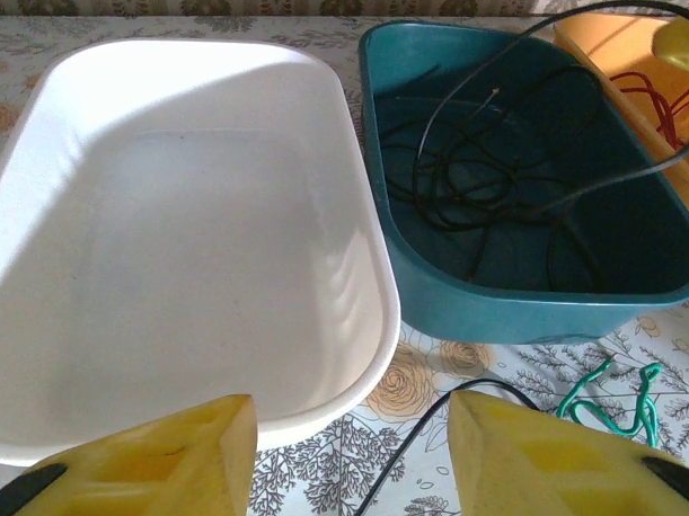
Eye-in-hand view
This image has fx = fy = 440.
(1) How far is it from the surface at 632,242 over to the surface at 606,231 in millimeters?
Solution: The distance of the surface at 632,242 from the surface at 606,231 is about 22 millimeters.
(2) From where the camera stands, is the surface at 632,242 or the surface at 5,445 closer?
Solution: The nearer to the camera, of the surface at 632,242 and the surface at 5,445, is the surface at 5,445.
(3) If I'm looking through this camera, how far away is the surface at 467,372 in millimeters?
Solution: From the lens, the surface at 467,372 is about 227 millimeters away.
(4) Compute the depth of the surface at 545,363 in camera coordinates. I need it in millimeters.
Solution: Along the camera's viewing axis, the surface at 545,363 is 235 millimeters out.
(5) Is the surface at 214,88 more than 130 millimeters from where the picture was taken? True or false?
Solution: True
(6) hey which is further back, the surface at 271,479 or the surface at 606,231
Solution: Of the surface at 271,479 and the surface at 606,231, the one with the larger depth is the surface at 606,231.
